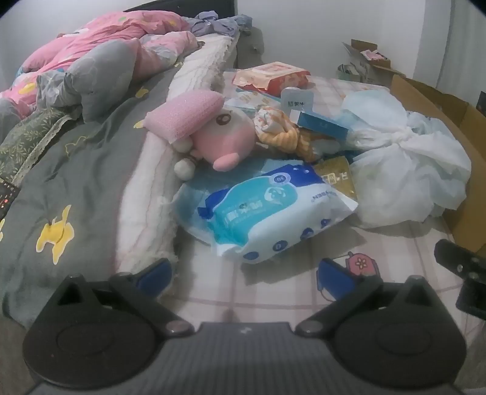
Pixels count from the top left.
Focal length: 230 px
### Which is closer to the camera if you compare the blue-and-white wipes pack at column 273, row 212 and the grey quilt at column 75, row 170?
That's the blue-and-white wipes pack.

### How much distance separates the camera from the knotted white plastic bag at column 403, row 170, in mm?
The camera is 211 mm from the knotted white plastic bag at column 403, row 170.

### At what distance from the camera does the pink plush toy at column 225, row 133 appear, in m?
0.270 m.

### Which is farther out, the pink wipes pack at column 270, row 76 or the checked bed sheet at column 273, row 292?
Farther: the pink wipes pack

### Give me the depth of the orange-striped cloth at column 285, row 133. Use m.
Its depth is about 0.287 m.

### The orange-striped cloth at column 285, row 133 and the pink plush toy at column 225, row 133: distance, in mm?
Roughly 79 mm.

